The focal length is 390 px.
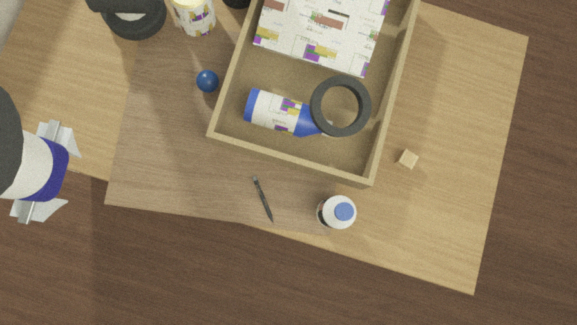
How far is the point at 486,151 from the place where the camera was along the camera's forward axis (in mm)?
771

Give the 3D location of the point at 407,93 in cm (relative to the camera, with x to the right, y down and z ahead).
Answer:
(24.1, -13.8, 77.7)

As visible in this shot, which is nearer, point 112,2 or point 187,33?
point 112,2

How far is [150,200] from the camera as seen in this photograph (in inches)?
27.84

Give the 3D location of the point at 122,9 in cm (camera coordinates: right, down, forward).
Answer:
(-28.5, -26.3, 66.2)

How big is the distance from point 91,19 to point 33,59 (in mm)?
133

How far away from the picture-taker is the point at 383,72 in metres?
0.78

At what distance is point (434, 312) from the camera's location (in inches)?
53.28

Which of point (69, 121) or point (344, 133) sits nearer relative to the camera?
point (344, 133)

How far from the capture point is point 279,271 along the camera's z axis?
1.34m

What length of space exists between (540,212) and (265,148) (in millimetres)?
1267

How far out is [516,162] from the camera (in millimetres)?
1459

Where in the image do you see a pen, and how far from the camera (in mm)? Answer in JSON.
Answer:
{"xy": [263, 197], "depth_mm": 714}

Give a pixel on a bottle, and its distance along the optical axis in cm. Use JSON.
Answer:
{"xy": [280, 114], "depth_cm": 68.3}

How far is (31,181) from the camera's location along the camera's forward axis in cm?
36.3

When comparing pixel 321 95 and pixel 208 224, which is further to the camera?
pixel 208 224

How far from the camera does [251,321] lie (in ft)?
4.28

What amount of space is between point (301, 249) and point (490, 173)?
0.74 metres

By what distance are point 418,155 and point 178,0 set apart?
1.720 ft
